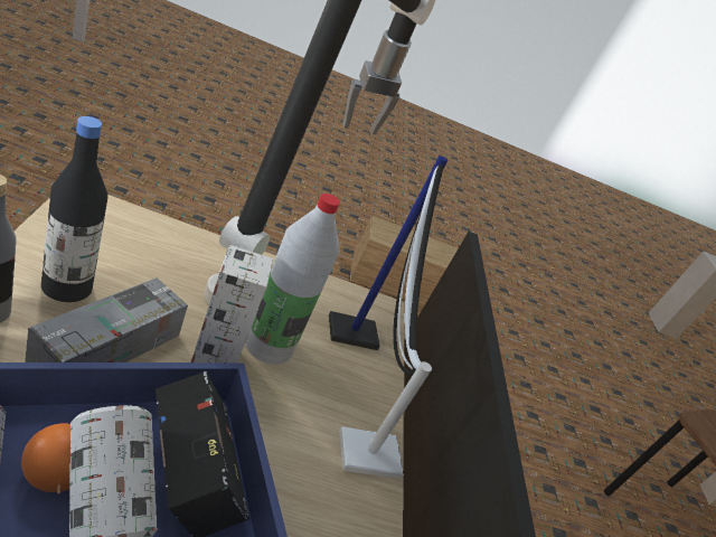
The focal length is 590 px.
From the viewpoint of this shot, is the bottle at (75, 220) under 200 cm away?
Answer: yep
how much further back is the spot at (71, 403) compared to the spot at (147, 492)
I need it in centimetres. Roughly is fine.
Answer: 16 cm farther.
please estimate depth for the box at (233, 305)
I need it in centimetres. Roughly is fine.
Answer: It's about 85 cm away.
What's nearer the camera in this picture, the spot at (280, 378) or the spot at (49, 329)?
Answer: The spot at (49, 329) is closer.
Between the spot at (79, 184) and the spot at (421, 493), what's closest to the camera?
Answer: The spot at (79, 184) is closest.
